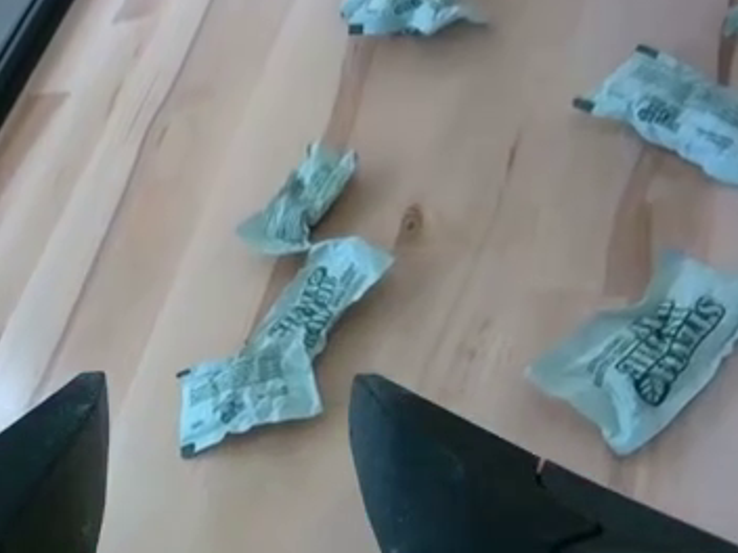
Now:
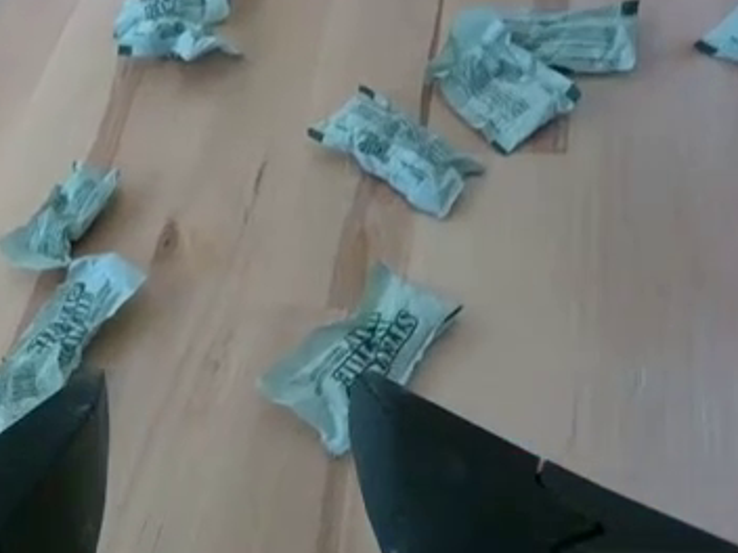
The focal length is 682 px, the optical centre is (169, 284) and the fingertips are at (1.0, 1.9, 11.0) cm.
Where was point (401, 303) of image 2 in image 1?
[702, 289]
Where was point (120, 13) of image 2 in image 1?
out of view
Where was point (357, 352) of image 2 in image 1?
[645, 343]
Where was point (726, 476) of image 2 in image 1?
out of view
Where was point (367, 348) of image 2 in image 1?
[659, 339]
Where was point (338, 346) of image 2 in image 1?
[620, 336]
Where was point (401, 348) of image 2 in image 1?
[703, 340]
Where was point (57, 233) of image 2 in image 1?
[295, 218]
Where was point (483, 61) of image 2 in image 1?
out of view
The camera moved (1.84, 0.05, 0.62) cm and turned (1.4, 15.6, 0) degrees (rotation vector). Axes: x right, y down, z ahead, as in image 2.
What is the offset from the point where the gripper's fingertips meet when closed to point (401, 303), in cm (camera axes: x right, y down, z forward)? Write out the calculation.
Same point in image 1: (702, 289)
Lens distortion: too large to triangulate
Depth by eye ≈ 20.0 cm
Right of the camera = (x − centre x) × depth / focal length = (401 − 169) × 20.0 / 682 = 6.8 cm
Down from the camera = (y − centre y) × depth / focal length = (303 − 284) × 20.0 / 682 = 0.6 cm
Offset = (right, down, depth) − fingertips = (6.8, 0.6, 20.0) − (1.0, 1.9, 11.0) = (5.8, -1.3, 9.0) cm
Between the fingers? no
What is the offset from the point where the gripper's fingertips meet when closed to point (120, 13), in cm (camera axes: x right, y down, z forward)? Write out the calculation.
Same point in image 1: out of view, so can't triangulate
Depth by eye ≈ 32.5 cm
Right of the camera = (x − centre x) × depth / focal length = (120 − 169) × 32.5 / 682 = -2.3 cm
Down from the camera = (y − centre y) × depth / focal length = (13 − 284) × 32.5 / 682 = -12.9 cm
Offset = (right, down, depth) − fingertips = (-2.3, -12.9, 32.5) − (1.0, 1.9, 11.0) = (-3.3, -14.8, 21.5) cm
Between the fingers? no
